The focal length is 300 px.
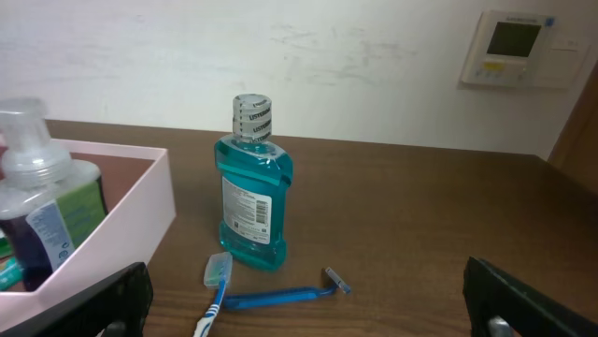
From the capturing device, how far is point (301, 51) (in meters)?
0.549

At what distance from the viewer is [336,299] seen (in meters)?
0.291

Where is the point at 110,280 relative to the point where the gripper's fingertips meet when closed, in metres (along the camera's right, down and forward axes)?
(-0.049, -0.005, -0.016)

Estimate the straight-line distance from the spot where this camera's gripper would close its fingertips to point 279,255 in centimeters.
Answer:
22.2

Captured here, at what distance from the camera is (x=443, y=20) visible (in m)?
0.524

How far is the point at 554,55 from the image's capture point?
1.801ft

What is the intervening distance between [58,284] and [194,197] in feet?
0.768

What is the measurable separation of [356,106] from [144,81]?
0.410m

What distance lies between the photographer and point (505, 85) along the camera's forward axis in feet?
1.883

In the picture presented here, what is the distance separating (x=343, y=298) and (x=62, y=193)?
263mm

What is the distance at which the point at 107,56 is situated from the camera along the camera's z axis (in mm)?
548

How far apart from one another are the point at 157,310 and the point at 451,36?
1.975ft

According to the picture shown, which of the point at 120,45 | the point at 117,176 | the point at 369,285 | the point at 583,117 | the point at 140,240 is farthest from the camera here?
the point at 583,117

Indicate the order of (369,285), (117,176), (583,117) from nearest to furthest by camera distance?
(369,285) < (117,176) < (583,117)

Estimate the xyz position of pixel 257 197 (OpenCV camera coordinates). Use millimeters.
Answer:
(-34, 27, 265)

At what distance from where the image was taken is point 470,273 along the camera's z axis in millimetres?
88

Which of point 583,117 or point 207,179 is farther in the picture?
point 583,117

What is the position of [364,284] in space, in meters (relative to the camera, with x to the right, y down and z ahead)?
(0.070, 0.119, 0.310)

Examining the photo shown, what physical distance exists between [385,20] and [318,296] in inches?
18.32

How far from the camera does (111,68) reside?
0.560m

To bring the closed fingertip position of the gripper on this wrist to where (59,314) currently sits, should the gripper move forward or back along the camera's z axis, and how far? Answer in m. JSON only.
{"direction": "back", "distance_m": 0.032}

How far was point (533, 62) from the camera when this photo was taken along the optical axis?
1.814 ft

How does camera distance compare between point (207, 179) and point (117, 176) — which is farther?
point (207, 179)

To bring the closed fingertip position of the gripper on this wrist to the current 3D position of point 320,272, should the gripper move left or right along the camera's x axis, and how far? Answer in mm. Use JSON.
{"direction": "right", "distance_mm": 25}

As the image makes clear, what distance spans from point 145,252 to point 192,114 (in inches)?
14.37

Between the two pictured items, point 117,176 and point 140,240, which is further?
point 117,176

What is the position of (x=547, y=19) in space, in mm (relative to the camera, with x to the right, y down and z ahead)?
(433, -256, 519)
